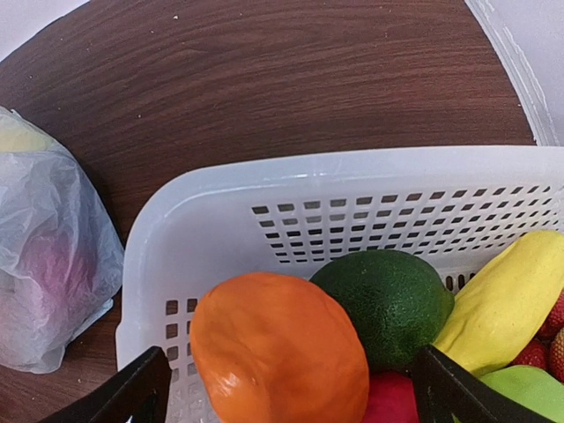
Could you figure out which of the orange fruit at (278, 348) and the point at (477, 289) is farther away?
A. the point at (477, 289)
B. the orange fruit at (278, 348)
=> A
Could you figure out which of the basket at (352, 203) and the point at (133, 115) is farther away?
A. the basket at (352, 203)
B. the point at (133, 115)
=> B
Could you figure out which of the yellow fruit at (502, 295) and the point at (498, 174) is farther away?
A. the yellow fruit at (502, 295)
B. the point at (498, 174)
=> A
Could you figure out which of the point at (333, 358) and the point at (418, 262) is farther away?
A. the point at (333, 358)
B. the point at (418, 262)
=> B
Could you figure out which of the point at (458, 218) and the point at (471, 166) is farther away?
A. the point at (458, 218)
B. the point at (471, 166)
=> A
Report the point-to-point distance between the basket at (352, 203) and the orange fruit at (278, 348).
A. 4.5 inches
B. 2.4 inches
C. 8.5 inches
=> B
